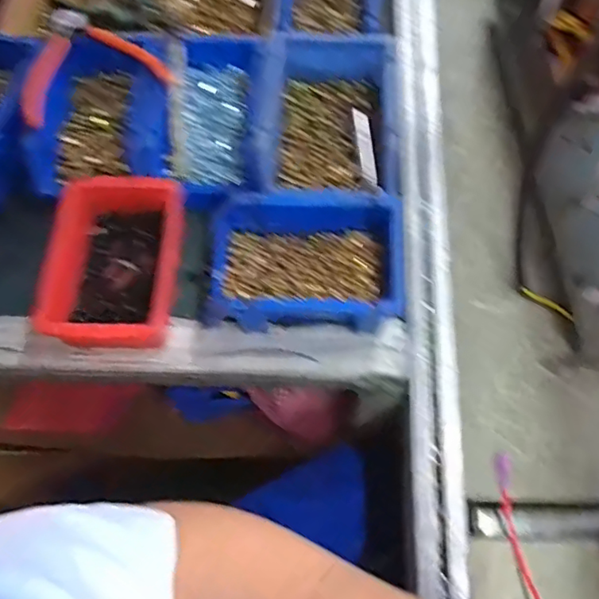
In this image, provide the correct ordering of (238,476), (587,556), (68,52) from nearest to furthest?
1. (587,556)
2. (68,52)
3. (238,476)

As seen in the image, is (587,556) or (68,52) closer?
(587,556)

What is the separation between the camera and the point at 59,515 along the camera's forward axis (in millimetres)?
292

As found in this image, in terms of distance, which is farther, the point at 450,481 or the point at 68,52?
the point at 68,52

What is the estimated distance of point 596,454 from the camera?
0.48 metres

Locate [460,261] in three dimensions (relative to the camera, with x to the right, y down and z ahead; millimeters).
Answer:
(158, -37, 553)

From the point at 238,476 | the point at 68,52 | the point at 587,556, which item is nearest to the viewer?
the point at 587,556

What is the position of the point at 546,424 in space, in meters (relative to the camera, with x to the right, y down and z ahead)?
(0.216, 0.109, 0.487)

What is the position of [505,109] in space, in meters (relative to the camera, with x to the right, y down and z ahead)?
(0.236, -0.218, 0.639)

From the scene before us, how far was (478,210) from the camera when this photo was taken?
582mm

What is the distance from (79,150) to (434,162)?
354 mm

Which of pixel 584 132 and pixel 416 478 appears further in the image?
pixel 584 132

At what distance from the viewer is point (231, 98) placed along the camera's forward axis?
56.8cm

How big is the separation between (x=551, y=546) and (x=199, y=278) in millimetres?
379

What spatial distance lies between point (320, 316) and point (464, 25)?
427 millimetres

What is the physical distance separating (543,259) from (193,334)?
328 mm

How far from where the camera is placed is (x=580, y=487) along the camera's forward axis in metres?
0.47

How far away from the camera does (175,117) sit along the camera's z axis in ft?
1.76

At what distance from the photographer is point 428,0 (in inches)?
27.36

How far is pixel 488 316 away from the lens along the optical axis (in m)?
0.53

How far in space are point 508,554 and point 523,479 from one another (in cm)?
6.0

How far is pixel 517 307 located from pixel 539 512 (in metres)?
0.18

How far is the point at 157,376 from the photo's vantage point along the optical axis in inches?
19.53
